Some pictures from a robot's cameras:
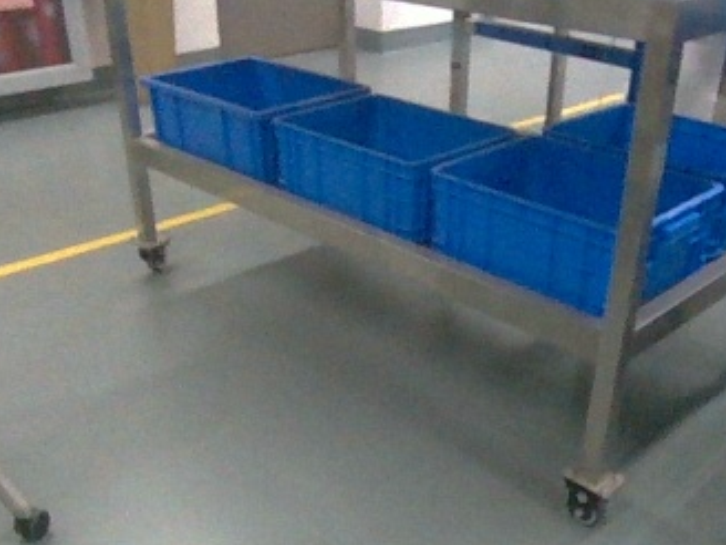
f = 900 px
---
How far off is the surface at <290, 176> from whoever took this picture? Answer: Depth: 6.5 feet.
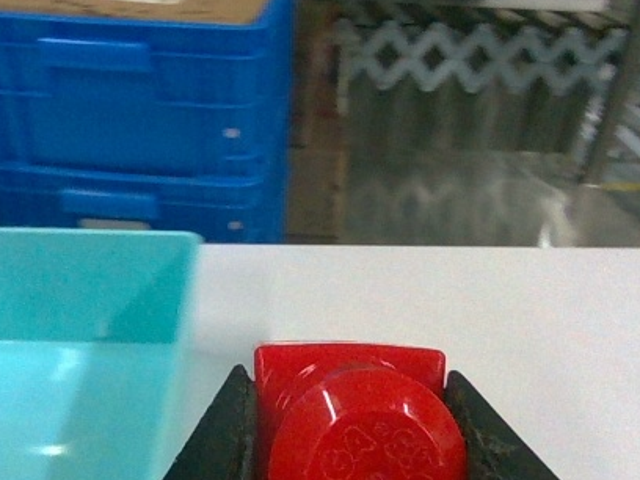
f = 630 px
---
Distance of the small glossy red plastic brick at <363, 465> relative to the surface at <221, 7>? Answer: Just about 2.3 feet.
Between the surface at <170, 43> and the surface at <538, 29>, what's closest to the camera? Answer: The surface at <170, 43> sits closer.
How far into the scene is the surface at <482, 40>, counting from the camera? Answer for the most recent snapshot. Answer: It's 5.0 feet away.
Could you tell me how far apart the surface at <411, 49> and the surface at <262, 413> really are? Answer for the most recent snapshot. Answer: roughly 5.0 feet
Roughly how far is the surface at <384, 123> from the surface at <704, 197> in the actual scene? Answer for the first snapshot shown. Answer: It comes to 2.8 feet.
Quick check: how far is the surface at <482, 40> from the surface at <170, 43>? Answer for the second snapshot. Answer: Estimated: 3.7 feet.
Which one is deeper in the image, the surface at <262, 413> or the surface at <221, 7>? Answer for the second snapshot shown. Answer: Farther: the surface at <221, 7>
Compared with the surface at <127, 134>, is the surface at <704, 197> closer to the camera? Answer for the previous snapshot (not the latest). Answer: yes
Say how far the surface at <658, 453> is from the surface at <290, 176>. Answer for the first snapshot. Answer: Just about 3.2 feet.
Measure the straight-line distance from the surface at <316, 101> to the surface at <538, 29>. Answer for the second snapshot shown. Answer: Straight line: 2.4 feet.
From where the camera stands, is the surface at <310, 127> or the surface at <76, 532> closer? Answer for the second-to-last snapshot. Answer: The surface at <76, 532> is in front.
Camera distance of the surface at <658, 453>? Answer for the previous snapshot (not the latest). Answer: 5.8 feet, roughly.
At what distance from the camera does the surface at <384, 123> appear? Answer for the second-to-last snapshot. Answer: The camera is 7.1 feet from the surface at <384, 123>.
